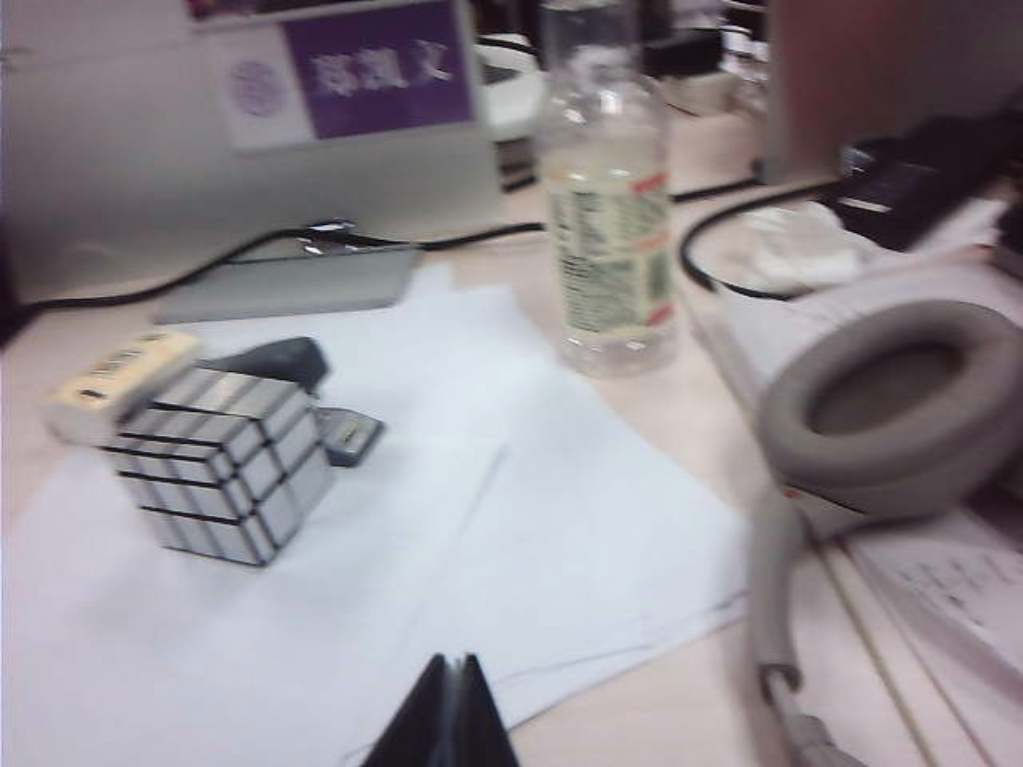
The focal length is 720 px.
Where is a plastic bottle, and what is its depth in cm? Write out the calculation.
Pixel: (608, 224)
Edges: (541, 188), (667, 185)
Span in the image = √((667 - 541)² + (188 - 185)²) = 126 px
True span ≈ 6.0 cm
Distance = focal length · true span / span in the image = 720 · 6.0 / 126 = 34.3 cm
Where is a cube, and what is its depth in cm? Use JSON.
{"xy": [216, 460], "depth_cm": 27.6}
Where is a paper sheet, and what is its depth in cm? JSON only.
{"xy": [480, 542], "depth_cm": 30.0}
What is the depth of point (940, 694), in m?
0.221
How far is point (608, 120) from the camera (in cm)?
32.2
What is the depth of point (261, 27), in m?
0.499
